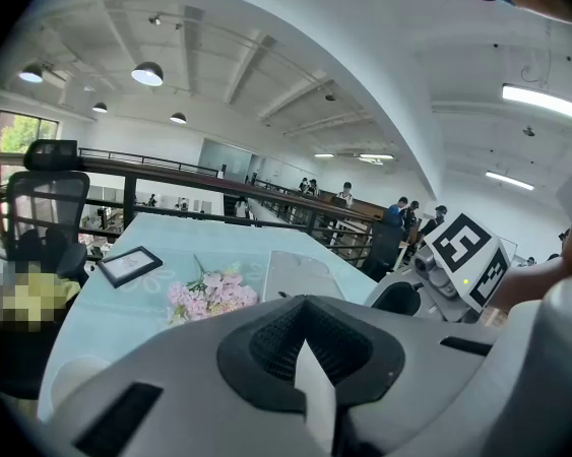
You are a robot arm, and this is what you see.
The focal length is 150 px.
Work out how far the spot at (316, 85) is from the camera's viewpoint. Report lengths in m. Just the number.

2.746

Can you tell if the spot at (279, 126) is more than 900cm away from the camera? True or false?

False

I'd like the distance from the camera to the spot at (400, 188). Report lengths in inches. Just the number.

177.3

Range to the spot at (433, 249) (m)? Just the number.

0.130

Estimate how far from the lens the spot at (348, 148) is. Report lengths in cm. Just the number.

531.4

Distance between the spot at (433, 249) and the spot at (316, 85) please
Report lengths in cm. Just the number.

431.5

